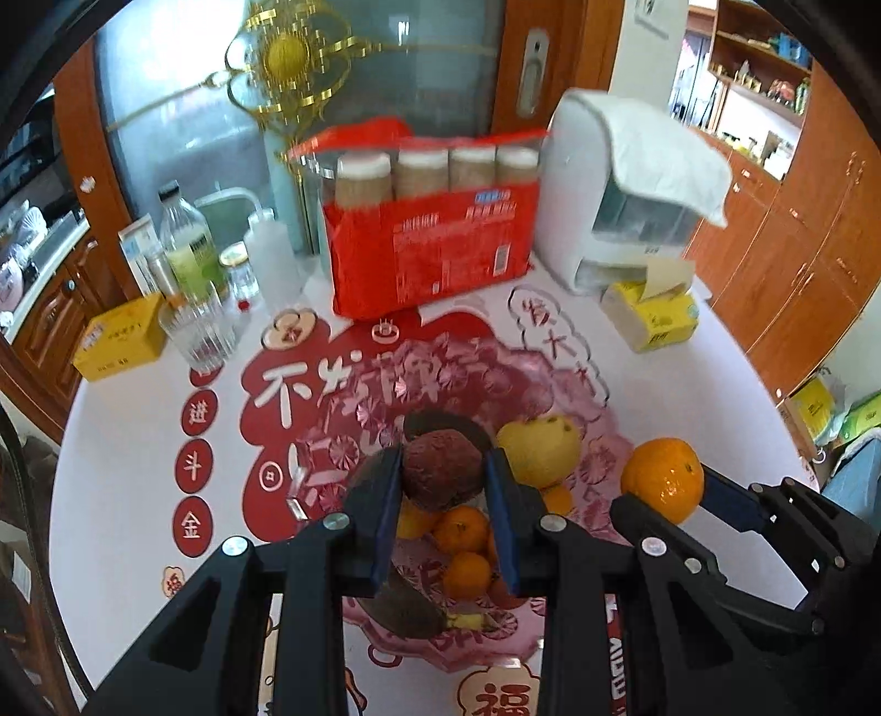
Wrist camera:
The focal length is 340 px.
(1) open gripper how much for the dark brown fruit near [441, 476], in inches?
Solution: 1.1
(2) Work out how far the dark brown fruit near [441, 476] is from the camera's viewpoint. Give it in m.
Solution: 0.107
